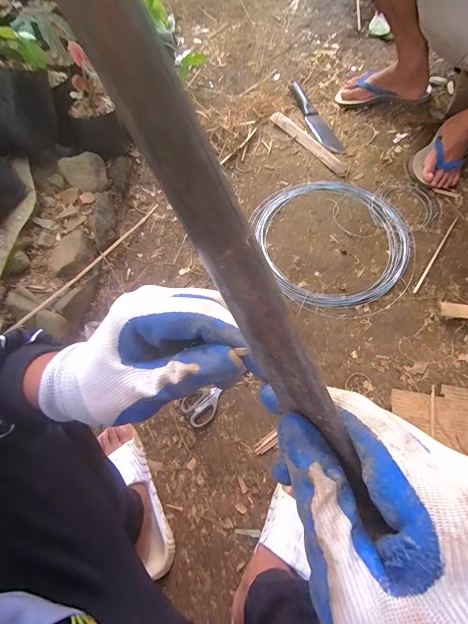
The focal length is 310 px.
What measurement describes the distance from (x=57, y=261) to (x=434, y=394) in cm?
90.5

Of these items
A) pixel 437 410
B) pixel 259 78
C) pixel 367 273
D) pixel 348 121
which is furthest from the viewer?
pixel 259 78

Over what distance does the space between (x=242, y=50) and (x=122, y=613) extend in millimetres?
1481

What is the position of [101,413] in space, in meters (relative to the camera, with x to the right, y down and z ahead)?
(-0.080, 0.061, 0.184)

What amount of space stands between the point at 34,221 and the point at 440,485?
0.901 m

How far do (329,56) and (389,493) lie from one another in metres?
1.309

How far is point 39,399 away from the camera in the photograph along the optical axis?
20.4 cm

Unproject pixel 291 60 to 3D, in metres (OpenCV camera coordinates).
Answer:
(0.195, -0.850, 1.038)

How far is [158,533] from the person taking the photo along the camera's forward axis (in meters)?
0.574

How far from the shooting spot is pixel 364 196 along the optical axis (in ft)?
2.619

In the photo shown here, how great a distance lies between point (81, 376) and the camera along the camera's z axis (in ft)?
0.610

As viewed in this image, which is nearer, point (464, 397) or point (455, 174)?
point (464, 397)

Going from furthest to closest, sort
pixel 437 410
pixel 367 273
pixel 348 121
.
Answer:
pixel 348 121 → pixel 367 273 → pixel 437 410

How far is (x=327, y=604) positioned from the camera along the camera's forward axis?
0.110 m

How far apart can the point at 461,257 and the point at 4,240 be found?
1.062 metres

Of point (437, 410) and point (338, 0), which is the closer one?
point (437, 410)

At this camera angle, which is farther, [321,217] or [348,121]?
[348,121]

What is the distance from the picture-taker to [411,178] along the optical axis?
2.640 ft

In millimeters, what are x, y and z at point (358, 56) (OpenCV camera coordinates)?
(408, -835, 1004)

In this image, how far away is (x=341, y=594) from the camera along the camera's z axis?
108 mm

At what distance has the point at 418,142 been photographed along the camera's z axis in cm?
83.9

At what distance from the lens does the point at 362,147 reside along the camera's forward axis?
2.848 feet

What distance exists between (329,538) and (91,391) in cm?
14.3
